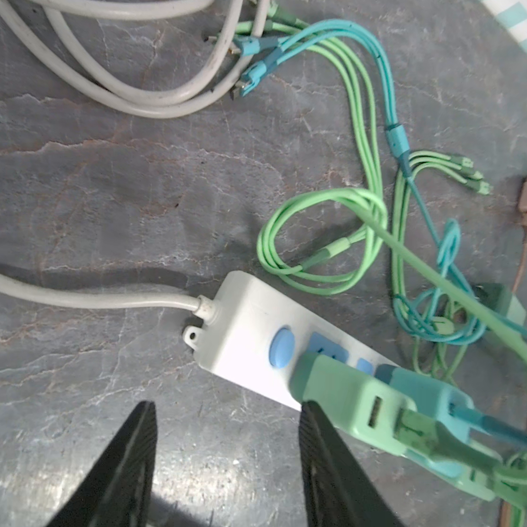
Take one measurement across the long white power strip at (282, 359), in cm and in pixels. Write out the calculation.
Physical size ≈ 5.1 cm
Opposite edges: (261, 394), (311, 312)
Size in pixels = √((311 - 261)² + (394 - 312)²) = 96 px
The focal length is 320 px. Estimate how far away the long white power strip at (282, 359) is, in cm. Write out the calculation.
Depth = focal length × physical size / size in pixels = 320 × 5.1 / 96 = 17.0 cm
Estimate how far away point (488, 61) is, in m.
0.334
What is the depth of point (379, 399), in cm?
14.5
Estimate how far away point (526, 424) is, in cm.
35.4
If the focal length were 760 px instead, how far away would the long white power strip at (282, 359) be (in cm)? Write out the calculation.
Depth = focal length × physical size / size in pixels = 760 × 5.1 / 96 = 40.4 cm
